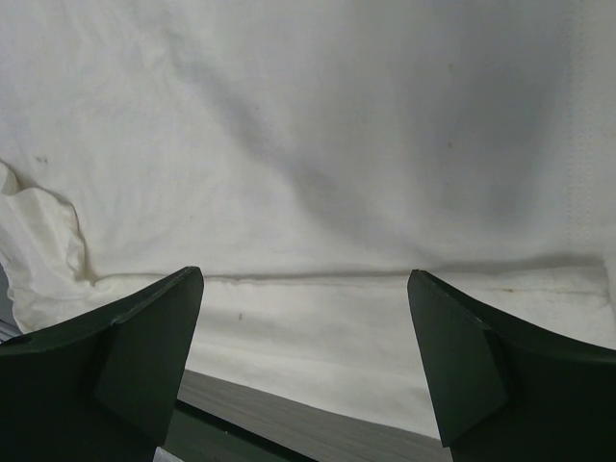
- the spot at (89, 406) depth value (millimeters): 75
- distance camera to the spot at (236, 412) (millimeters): 363
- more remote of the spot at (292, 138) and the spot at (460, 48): spot at (292, 138)
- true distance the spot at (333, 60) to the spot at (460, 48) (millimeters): 54
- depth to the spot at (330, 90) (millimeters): 176
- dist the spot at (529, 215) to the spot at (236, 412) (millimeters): 320
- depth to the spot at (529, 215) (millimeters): 157
